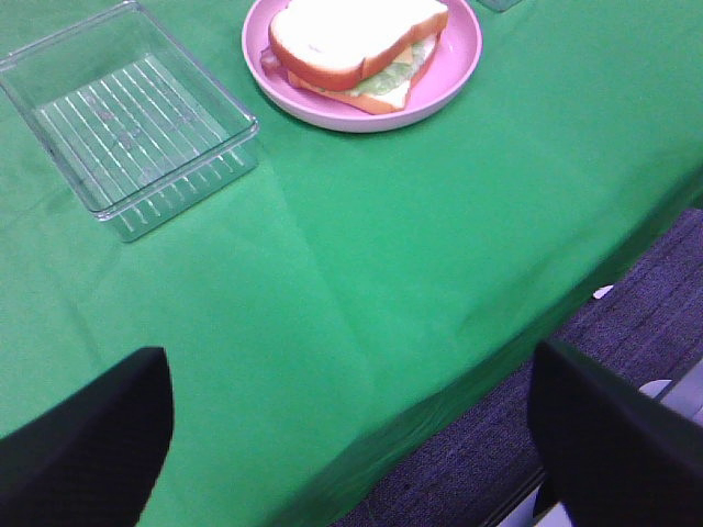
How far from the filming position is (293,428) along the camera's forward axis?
1.114 ft

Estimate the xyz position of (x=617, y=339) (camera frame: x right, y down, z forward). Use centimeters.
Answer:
(55.2, 20.7, 112.4)

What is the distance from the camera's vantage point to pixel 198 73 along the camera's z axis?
44.2 centimetres

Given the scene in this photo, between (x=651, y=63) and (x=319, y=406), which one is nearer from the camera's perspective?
(x=319, y=406)

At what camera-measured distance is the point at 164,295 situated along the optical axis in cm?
38.5

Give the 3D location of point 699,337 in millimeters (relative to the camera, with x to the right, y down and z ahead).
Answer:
(719, 202, 1125)

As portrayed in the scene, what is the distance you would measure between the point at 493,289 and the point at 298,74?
0.767 feet

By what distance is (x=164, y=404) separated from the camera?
114mm

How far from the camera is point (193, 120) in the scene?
0.468 metres

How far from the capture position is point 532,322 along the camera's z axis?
0.397 metres

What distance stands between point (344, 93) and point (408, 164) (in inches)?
3.12

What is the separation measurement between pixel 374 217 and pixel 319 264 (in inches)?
2.28

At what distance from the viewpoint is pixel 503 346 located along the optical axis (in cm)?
38.7

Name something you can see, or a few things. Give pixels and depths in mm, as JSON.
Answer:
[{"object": "sandwich", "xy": [359, 49], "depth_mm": 436}]

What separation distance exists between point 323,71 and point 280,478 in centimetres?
29.8

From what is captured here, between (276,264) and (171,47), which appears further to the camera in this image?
(171,47)

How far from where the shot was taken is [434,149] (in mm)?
453

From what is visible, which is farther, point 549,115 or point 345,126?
point 549,115
